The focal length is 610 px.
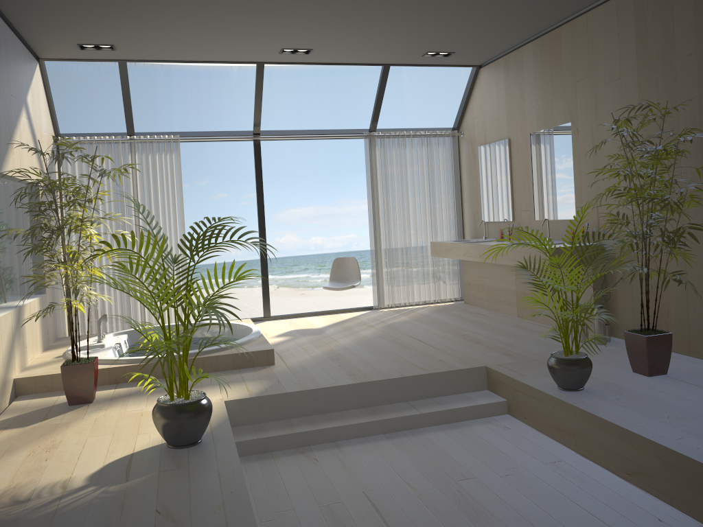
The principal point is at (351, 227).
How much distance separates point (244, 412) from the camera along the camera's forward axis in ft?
12.6

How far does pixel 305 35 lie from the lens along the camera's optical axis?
17.7 ft

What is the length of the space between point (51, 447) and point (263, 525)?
4.11ft

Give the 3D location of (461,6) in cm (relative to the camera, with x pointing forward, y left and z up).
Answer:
(488, -89, 177)

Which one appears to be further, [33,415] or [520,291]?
[520,291]

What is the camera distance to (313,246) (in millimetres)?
17348

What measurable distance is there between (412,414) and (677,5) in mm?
3320

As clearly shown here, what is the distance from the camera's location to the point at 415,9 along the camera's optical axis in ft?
16.1

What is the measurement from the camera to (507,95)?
6.38 metres

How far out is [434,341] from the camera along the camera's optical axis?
5258 millimetres

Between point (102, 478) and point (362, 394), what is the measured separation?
179 centimetres

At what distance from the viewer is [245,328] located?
5.69 m

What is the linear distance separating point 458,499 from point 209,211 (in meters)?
14.6

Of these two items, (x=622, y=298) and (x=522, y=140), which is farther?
(x=522, y=140)

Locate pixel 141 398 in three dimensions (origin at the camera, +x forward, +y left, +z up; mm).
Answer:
(3998, 1384, -1127)

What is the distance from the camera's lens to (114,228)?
6.37 meters

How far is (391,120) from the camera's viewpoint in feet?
57.1

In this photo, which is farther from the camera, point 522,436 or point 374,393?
point 374,393

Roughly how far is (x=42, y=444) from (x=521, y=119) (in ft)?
16.4

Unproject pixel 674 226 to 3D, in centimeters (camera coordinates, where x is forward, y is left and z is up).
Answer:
(434, -230, 1)

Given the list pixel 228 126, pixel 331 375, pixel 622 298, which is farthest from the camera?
pixel 228 126

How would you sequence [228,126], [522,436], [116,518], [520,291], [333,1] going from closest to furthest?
1. [116,518]
2. [522,436]
3. [333,1]
4. [520,291]
5. [228,126]

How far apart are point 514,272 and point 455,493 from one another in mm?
3542
